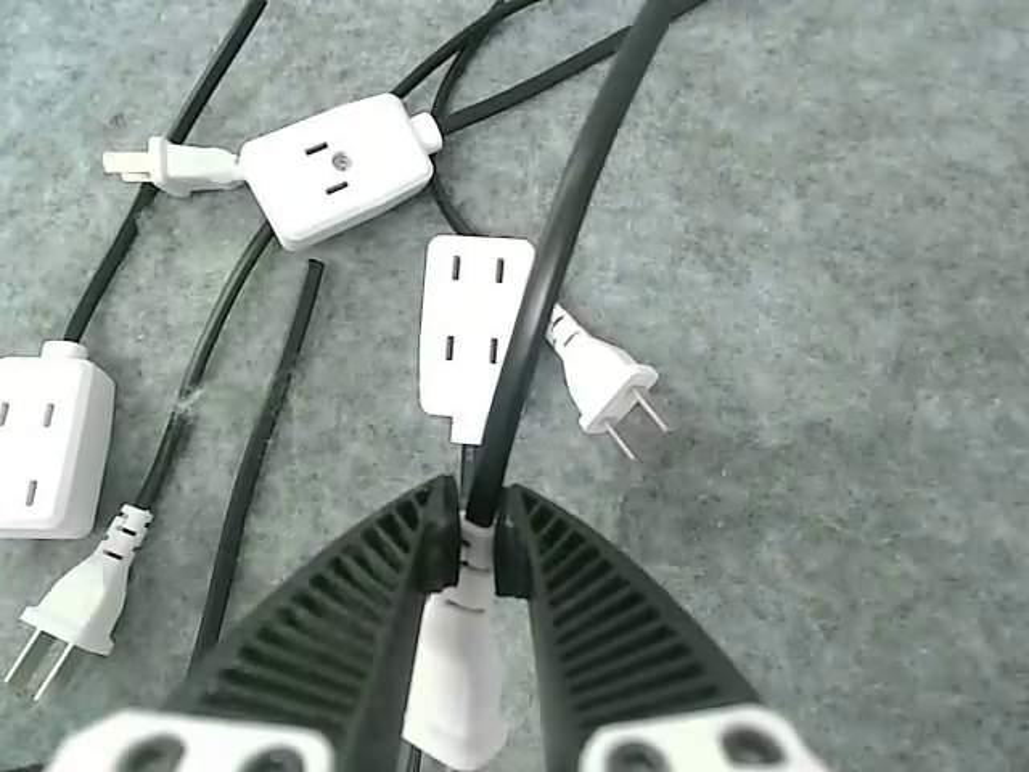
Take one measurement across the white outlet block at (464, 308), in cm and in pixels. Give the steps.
Physical size ~ 5.0 cm
Edges: (434, 414), (485, 238)
Apparent size = sqrt((485 - 434)**2 + (414 - 238)**2) = 183 px
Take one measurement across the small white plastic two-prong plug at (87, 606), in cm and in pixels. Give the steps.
Physical size ~ 2.0 cm
Edges: (59, 580), (112, 630)
Apparent size = sqrt((112 - 59)**2 + (630 - 580)**2) = 73 px
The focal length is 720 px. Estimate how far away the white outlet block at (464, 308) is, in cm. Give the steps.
Distance from the camera = focal length * physical size / apparent size = 720 * 5.0 / 183 = 19.7 cm
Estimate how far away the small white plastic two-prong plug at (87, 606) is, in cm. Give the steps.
Distance from the camera = focal length * physical size / apparent size = 720 * 2.0 / 73 = 19.7 cm
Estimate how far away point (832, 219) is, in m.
0.221
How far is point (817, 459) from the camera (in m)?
0.202
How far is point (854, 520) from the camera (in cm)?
19.7
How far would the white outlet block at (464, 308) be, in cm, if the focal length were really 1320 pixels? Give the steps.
Distance from the camera = focal length * physical size / apparent size = 1320 * 5.0 / 183 = 36.1 cm
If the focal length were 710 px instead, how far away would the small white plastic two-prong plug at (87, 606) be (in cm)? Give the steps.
Distance from the camera = focal length * physical size / apparent size = 710 * 2.0 / 73 = 19.5 cm
